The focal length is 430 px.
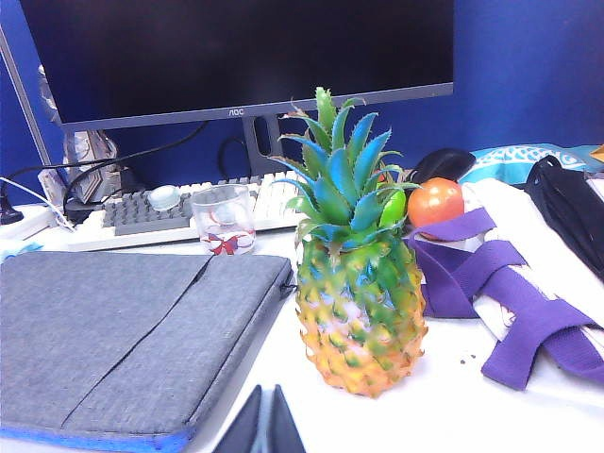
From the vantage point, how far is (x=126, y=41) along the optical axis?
630 millimetres

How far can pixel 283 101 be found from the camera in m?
0.62

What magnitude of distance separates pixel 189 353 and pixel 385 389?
165mm

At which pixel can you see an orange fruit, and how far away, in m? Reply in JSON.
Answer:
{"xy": [435, 201], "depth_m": 0.515}

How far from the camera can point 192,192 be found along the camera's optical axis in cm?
72.1

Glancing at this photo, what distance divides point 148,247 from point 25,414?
346 millimetres

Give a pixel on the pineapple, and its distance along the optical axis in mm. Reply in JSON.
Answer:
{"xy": [361, 311], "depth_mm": 294}

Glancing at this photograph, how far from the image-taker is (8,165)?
2.830ft

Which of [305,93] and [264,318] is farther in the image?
[305,93]

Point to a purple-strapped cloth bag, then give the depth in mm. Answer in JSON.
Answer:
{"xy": [515, 302], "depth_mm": 338}

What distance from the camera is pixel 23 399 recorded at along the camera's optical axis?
342mm

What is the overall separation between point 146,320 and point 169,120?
35.4 cm

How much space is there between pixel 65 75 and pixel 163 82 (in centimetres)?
16.6

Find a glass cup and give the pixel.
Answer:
(224, 218)

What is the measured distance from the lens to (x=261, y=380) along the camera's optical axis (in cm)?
36.0

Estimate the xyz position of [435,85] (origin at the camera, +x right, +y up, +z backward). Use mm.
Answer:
(169, 185, -570)

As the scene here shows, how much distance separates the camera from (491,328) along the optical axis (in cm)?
35.8

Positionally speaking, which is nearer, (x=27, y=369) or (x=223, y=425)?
(x=223, y=425)

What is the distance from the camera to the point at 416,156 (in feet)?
2.44

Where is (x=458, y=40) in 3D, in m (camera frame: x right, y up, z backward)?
(0.229, 0.282, -0.657)

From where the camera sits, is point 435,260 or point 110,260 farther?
point 110,260
